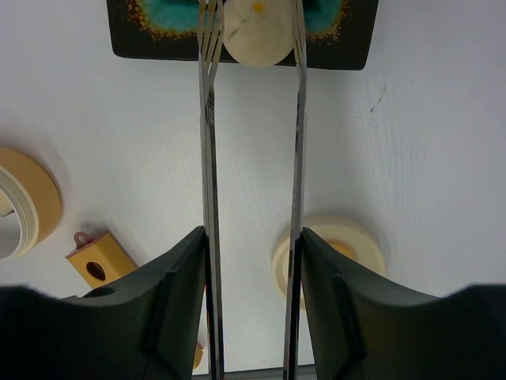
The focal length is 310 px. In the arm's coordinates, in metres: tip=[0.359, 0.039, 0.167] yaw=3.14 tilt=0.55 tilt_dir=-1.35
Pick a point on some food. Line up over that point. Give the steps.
Food: pixel (258, 32)
Going straight down, the gripper lands at: (277, 159)
Error right in the image ≈ -0.009 m
Error up in the image ≈ 0.103 m
Image right, in the arm's axes = (cos(yaw), sin(yaw)) = (cos(3.14), sin(3.14)) = (-1.000, 0.002)
Image up, in the arm's axes = (-sin(yaw), cos(yaw)) = (-0.002, -1.000)
Move = error right · image right + error up · image up = -0.009 · (-1.000, 0.002) + 0.103 · (-0.002, -1.000) = (0.009, -0.103) m
New position = tip + move = (0.359, 0.039) + (0.009, -0.103) = (0.368, -0.064) m
Length of the move = √(0.009² + (-0.103)²) = 0.103 m
Lined up before moving (within 0.02 m)? 0.103 ≥ 0.02, so no
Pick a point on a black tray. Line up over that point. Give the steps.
Black tray: pixel (337, 45)
Going straight down, the gripper lands at: (277, 159)
Error right in the image ≈ 0.048 m
Error up in the image ≈ 0.096 m
Image right, in the arm's axes = (cos(yaw), sin(yaw)) = (cos(3.14), sin(3.14)) = (-1.000, 0.002)
Image up, in the arm's axes = (-sin(yaw), cos(yaw)) = (-0.002, -1.000)
Move = error right · image right + error up · image up = 0.048 · (-1.000, 0.002) + 0.096 · (-0.002, -1.000) = (-0.048, -0.096) m
New position = tip + move = (0.359, 0.039) + (-0.048, -0.096) = (0.311, -0.057) m
Length of the move = √((-0.048)² + (-0.096)²) = 0.107 m
Lined up before moving (within 0.02 m)? 0.107 ≥ 0.02, so no
